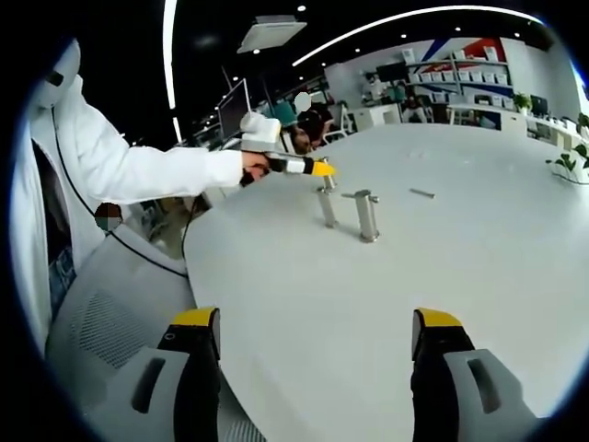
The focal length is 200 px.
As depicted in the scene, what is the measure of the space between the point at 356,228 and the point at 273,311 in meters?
0.158

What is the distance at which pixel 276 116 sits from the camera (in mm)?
1786

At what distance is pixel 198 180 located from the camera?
0.977 feet

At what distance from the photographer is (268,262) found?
0.270 m

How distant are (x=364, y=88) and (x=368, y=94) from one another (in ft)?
0.827

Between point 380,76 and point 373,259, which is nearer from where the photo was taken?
point 373,259

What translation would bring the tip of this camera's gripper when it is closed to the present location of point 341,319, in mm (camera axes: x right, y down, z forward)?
(29, 25, 39)

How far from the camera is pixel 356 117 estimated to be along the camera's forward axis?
126.84 inches

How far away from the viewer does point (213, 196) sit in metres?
2.000

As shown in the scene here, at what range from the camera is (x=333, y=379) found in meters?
0.117

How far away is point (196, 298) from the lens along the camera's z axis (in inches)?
9.70

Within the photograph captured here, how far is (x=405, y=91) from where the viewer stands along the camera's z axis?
304.8 cm

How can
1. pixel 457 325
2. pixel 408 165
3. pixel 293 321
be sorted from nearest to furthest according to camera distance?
pixel 457 325 → pixel 293 321 → pixel 408 165

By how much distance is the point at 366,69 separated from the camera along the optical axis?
148.73 inches

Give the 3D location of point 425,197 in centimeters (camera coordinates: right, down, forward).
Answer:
(19.7, -4.6, 27.7)

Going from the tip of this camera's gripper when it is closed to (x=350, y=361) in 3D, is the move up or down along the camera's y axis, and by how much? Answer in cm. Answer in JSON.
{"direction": "down", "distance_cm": 4.8}

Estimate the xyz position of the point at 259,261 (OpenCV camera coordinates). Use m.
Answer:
(-0.069, 0.053, 0.280)

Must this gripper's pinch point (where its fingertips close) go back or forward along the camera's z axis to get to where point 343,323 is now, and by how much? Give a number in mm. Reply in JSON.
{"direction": "forward", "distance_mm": 34}

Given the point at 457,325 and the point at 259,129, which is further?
the point at 259,129

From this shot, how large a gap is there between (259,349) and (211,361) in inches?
4.19

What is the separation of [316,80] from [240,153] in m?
5.713

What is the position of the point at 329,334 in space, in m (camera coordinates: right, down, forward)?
(0.022, 0.097, 0.155)

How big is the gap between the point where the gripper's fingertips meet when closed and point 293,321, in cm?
6.5

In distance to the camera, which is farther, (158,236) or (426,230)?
(158,236)

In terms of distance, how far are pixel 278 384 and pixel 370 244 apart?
0.620 feet

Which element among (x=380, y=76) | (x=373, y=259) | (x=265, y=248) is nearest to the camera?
(x=373, y=259)

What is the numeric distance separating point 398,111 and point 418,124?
3.344 metres
